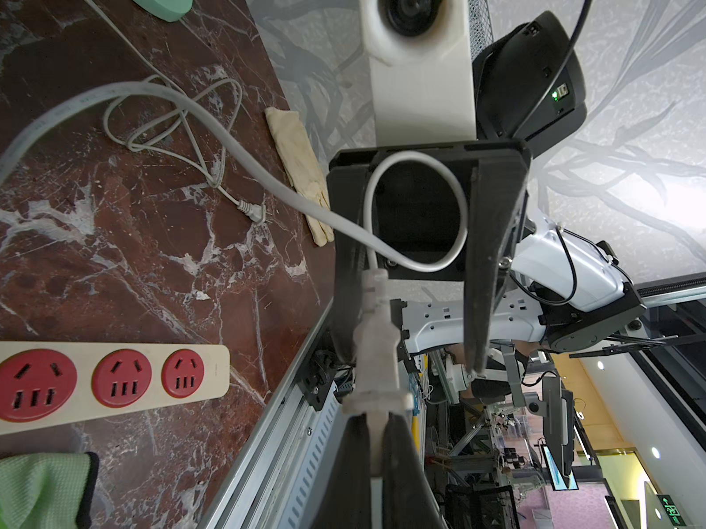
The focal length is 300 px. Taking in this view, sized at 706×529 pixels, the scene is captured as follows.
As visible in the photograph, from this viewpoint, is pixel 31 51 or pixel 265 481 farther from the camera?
pixel 265 481

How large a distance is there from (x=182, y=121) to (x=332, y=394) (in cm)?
42.3

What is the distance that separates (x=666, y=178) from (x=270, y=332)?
78.5 cm

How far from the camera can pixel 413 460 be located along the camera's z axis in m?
0.071

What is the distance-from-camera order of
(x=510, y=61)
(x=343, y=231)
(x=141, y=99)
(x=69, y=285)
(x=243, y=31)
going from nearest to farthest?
1. (x=343, y=231)
2. (x=510, y=61)
3. (x=69, y=285)
4. (x=141, y=99)
5. (x=243, y=31)

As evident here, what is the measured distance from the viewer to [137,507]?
0.238m

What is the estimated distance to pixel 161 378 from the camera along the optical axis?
24.7cm

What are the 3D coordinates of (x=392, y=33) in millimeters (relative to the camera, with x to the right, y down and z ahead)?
(15, -77, 104)

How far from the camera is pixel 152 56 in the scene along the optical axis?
347mm

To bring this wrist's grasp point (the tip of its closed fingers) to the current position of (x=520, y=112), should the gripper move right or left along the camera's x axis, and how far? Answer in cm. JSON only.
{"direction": "right", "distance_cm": 9.4}

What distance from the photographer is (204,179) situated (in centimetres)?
37.2

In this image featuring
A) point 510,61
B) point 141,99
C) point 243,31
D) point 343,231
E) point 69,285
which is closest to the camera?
point 343,231

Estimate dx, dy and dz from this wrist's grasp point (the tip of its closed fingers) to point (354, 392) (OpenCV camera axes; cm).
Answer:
(-0.7, -1.6, -0.9)

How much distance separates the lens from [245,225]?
16.48 inches

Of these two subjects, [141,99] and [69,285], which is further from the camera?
[141,99]

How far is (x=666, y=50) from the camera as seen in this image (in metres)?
0.464

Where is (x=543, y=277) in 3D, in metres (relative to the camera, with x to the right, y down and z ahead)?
(0.207, 0.013, 0.305)

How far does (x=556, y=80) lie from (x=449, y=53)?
10.1 cm

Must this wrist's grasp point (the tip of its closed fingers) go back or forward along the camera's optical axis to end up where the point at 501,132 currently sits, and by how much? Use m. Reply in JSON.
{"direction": "forward", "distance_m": 0.086}

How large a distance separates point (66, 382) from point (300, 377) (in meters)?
0.269

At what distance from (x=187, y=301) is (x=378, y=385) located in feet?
0.946

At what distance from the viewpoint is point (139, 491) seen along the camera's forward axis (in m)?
0.242

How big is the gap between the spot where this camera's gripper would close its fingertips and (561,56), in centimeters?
20.1

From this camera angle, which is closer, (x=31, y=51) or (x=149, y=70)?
(x=31, y=51)

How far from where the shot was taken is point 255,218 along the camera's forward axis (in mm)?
428

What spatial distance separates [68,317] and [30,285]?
0.029 m

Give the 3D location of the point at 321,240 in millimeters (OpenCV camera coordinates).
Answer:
(-60, -43, 585)
